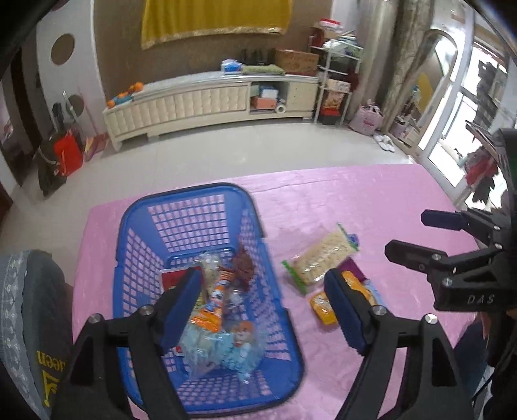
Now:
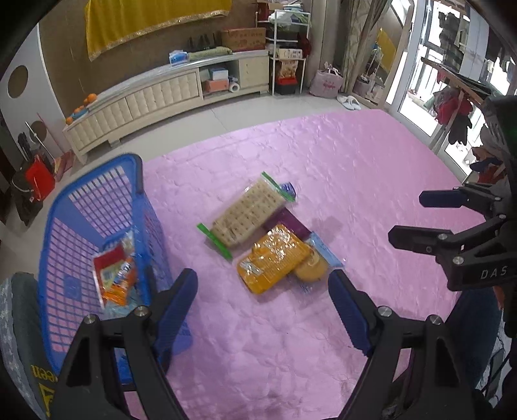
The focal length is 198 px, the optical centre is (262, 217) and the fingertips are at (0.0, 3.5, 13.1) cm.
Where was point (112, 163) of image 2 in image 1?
[211, 189]
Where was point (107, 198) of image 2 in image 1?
[192, 219]
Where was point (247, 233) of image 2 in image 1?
[322, 274]
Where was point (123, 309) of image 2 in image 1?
[216, 336]
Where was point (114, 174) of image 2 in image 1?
[211, 201]
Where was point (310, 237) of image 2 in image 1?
[367, 283]
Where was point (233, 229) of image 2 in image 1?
[312, 270]
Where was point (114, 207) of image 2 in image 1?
[196, 228]
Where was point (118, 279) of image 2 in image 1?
[211, 307]
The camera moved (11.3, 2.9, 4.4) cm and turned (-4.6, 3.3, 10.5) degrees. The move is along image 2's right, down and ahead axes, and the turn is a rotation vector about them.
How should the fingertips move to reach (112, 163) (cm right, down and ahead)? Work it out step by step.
Same point in image 1: (211, 189)
Lens distortion: too large to triangulate
Estimated depth ~ 20.0 cm
Right of the camera ~ -19.9 cm
Down from the camera ~ -7.2 cm
From the fingertips = (right, down, depth) - fingertips = (-19.9, -7.2, 20.0) - (0.0, 3.5, 13.1) = (-19.9, -10.7, 6.9) cm
Between the fingers? no
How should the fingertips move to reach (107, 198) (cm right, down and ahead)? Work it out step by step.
Same point in image 1: (192, 219)
Lens distortion: too large to triangulate
Estimated depth ~ 22.6 cm
Right of the camera ~ -23.0 cm
Down from the camera ~ -2.9 cm
From the fingertips = (right, down, depth) - fingertips = (-23.0, -2.9, 22.6) - (0.0, 3.5, 13.1) = (-23.0, -6.4, 9.5) cm
Between the fingers? no
